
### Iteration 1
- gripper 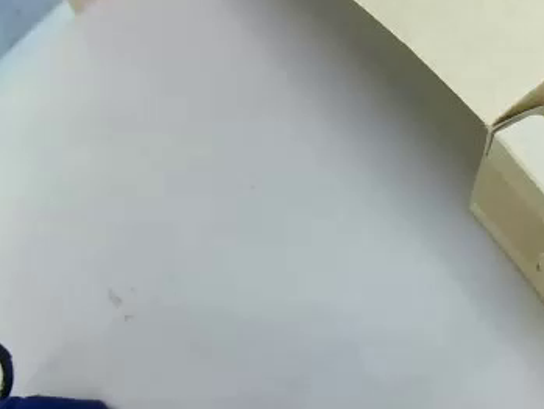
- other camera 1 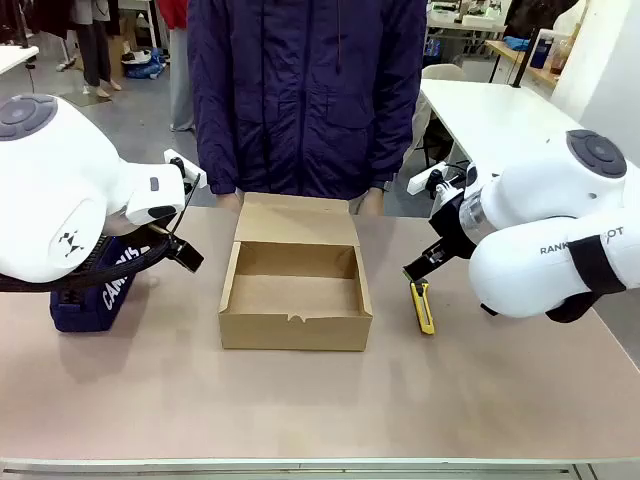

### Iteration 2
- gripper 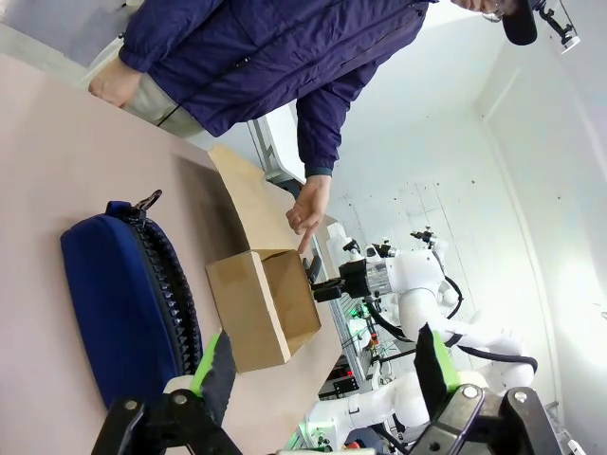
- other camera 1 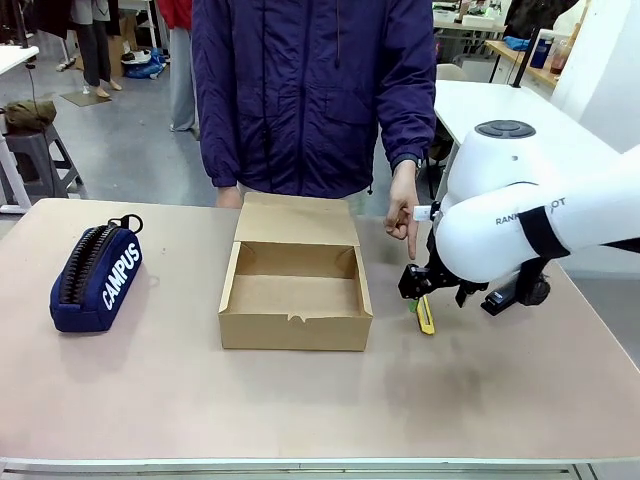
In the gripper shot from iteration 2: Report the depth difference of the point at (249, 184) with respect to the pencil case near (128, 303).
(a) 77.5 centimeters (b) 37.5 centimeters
b
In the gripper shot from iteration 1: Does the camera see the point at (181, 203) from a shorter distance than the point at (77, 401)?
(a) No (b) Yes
a
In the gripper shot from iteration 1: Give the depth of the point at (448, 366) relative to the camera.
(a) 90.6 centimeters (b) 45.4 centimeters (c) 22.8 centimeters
c
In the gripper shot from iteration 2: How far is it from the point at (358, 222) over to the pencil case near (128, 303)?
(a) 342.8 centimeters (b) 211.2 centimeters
a
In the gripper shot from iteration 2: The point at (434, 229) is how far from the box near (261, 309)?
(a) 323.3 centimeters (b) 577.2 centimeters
a
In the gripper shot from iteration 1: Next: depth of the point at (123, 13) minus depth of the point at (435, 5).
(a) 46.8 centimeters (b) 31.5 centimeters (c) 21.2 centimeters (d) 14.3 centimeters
d
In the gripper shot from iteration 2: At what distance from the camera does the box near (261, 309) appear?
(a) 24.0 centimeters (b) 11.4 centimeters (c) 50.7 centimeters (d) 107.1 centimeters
c
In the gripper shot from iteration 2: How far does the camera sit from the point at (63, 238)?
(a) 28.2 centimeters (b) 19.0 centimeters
a
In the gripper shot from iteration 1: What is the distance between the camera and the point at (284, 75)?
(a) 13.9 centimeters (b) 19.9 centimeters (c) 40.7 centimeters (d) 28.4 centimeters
d
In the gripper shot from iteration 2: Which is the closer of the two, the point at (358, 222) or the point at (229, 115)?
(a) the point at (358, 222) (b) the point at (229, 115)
b
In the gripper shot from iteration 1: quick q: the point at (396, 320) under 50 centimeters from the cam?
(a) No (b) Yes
b
